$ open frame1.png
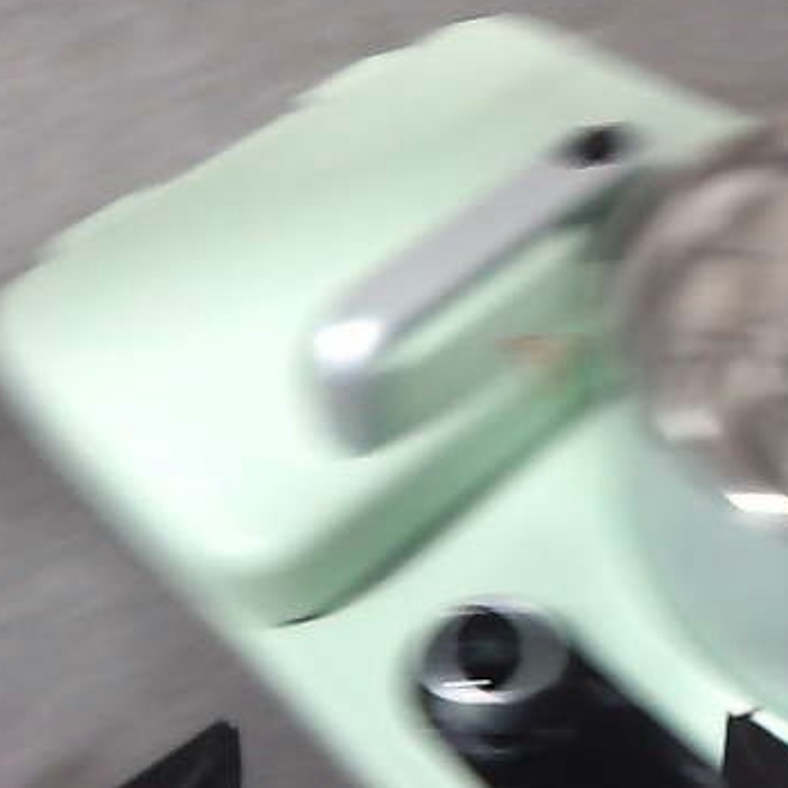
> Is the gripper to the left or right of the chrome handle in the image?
left
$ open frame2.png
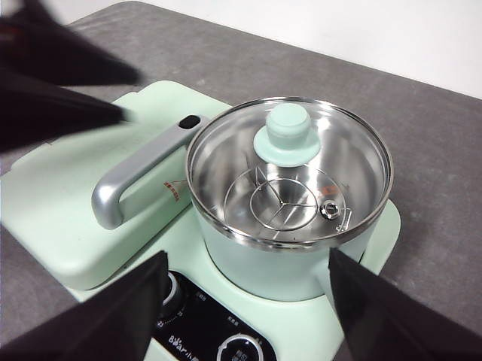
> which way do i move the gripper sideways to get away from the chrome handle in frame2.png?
right
